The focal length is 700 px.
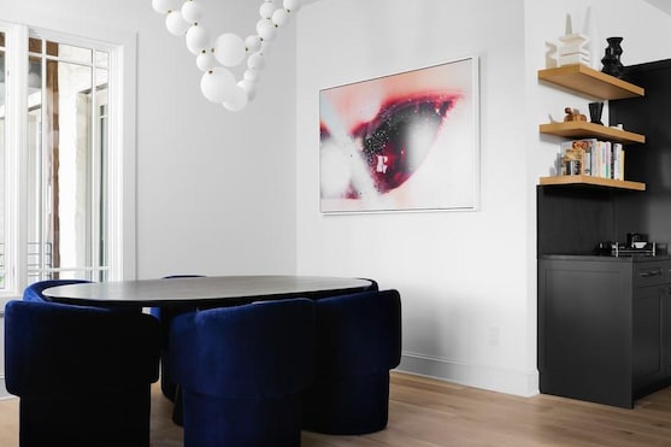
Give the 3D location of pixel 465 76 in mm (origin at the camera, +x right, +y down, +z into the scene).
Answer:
(814, -919, 4373)

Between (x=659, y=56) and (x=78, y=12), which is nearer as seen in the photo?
(x=78, y=12)

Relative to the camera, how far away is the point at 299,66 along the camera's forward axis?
5508 millimetres

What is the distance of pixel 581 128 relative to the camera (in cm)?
408

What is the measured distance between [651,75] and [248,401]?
354 cm

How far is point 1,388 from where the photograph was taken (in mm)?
3954

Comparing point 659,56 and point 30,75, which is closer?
point 30,75

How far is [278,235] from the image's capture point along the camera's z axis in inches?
212

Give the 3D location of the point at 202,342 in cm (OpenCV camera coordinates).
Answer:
(-52, 47, 274)

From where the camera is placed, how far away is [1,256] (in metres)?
4.01

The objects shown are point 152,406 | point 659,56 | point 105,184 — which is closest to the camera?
point 152,406

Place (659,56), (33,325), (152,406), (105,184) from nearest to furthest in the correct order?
1. (33,325)
2. (152,406)
3. (105,184)
4. (659,56)

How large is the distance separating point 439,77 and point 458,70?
0.16m

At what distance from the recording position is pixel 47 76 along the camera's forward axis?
425cm

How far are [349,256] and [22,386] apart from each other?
2839mm

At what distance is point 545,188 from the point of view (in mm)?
4194

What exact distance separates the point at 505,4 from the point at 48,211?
9.88 ft

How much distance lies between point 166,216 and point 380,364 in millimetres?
2097

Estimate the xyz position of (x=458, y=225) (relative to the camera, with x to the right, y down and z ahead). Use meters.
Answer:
(0.78, 0.02, 4.44)

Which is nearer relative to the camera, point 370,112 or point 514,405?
point 514,405

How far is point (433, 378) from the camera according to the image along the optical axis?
451 centimetres

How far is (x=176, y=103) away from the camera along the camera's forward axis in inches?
187

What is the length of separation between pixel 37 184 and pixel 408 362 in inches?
102
